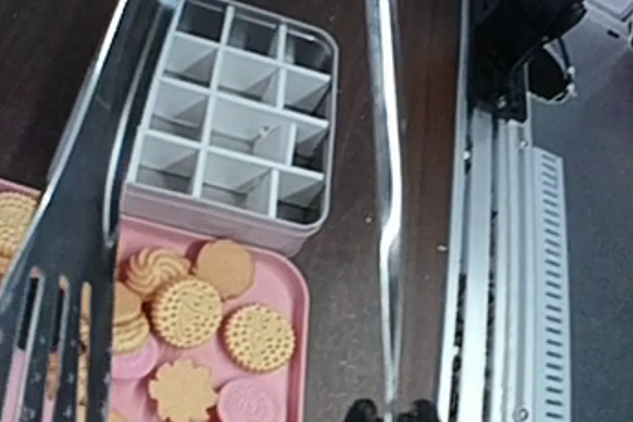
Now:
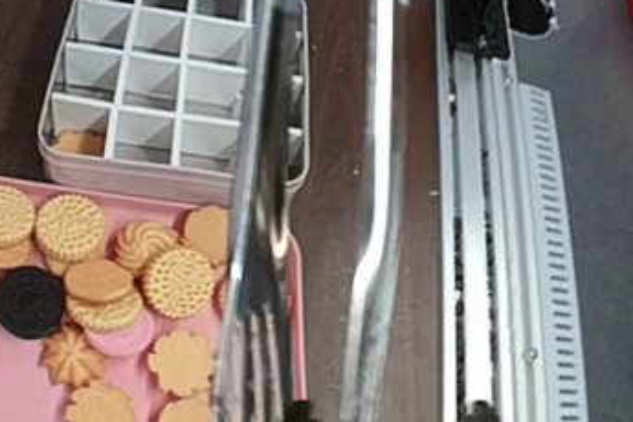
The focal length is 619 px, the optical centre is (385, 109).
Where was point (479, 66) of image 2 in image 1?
[496, 127]
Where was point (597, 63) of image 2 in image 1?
[609, 133]
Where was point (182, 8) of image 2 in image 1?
[215, 37]
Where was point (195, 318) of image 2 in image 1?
[199, 349]
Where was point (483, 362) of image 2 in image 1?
[474, 418]
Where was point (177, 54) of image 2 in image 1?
[206, 83]
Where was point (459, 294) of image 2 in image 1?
[457, 350]
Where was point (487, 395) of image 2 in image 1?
out of view
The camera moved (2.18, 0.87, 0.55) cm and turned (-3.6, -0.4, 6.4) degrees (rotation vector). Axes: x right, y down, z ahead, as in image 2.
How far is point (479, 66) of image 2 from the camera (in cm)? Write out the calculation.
Match in image 1: (496, 127)
Lens distortion: small
Without the rotation = (496, 127) rotated by (3.6, 0.4, -6.4) degrees = (500, 75)
Disparity in x = 500 − 479 = 21 px
Pixels from centre = 500 − 385 = 115 px
Depth = (focal length × move right − pixels from centre × move ahead) ÷ disparity = (619 × 2.18 − 115 × 0.55) ÷ 21 = (1349.42 − 63.25) ÷ 21 = 1286.17 ÷ 21 = 61.2 cm
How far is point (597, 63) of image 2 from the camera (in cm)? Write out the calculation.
Match in image 1: (609, 133)
Lens distortion: too large to triangulate
Depth ≈ 69.5 cm
